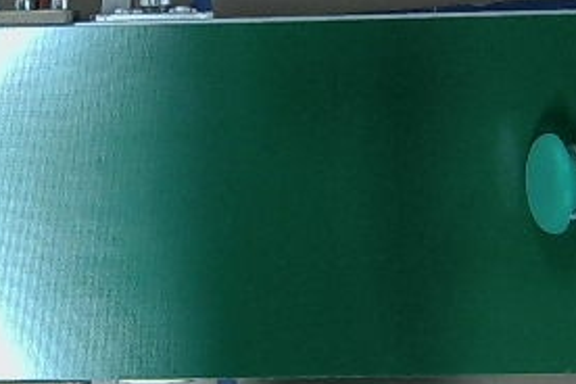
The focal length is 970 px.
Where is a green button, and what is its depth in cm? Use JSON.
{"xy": [554, 168], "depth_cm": 36.8}
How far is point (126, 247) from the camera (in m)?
0.396
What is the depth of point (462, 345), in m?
0.395
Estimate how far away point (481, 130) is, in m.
0.384
